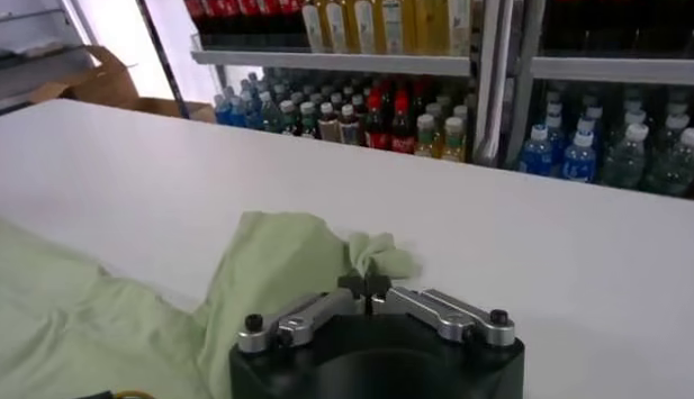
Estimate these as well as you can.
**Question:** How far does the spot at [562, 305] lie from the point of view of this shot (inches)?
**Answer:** Close to 7.5 in.

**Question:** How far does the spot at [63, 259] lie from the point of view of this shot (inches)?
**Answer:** Close to 11.2 in.

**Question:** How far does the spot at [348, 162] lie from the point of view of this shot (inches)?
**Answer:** Close to 13.2 in.

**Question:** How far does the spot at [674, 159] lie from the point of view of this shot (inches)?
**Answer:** Close to 26.0 in.

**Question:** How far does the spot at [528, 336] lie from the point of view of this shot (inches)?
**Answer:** Close to 7.1 in.

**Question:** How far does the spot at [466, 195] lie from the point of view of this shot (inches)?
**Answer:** Close to 10.7 in.

